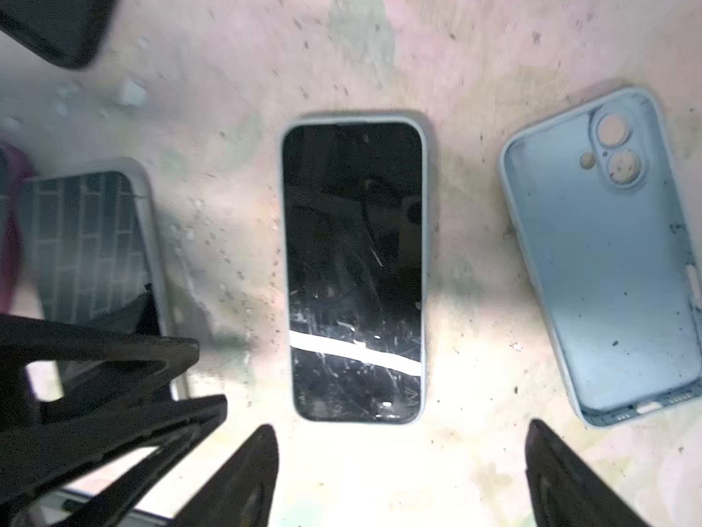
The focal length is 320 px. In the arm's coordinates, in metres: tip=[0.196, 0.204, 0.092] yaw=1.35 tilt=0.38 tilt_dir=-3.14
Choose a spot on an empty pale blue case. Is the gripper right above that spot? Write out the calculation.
Empty pale blue case: at (607, 279)
Where the gripper would land: (405, 340)
Error right in the image ≈ 0.106 m
Error up in the image ≈ 0.032 m
Image right, in the arm's axes = (cos(yaw), sin(yaw)) = (cos(1.35), sin(1.35)) = (0.219, 0.976)
Image up, in the arm's axes = (-sin(yaw), cos(yaw)) = (-0.976, 0.219)
Move = error right × image right + error up × image up = 0.106 × (0.219, 0.976) + 0.032 × (-0.976, 0.219) = (-0.008, 0.110) m
Target = tip + move = (0.196, 0.204) + (-0.008, 0.110) = (0.188, 0.314) m
Length of the move = √((-0.008)² + 0.110²) = 0.110 m
Lined up (within 0.02 m)? 0.110 ≥ 0.02, so no
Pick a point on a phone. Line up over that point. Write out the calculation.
Phone: at (354, 254)
Where the gripper would land: (405, 340)
Error right in the image ≈ -0.026 m
Error up in the image ≈ 0.043 m
Image right, in the arm's axes = (cos(yaw), sin(yaw)) = (cos(1.35), sin(1.35)) = (0.219, 0.976)
Image up, in the arm's axes = (-sin(yaw), cos(yaw)) = (-0.976, 0.219)
Move = error right × image right + error up × image up = -0.026 × (0.219, 0.976) + 0.043 × (-0.976, 0.219) = (-0.048, -0.016) m
Target = tip + move = (0.196, 0.204) + (-0.048, -0.016) = (0.148, 0.188) m
Length of the move = √((-0.048)² + (-0.016)²) = 0.051 m
Lined up already (within 0.02 m)? 0.051 ≥ 0.02, so no
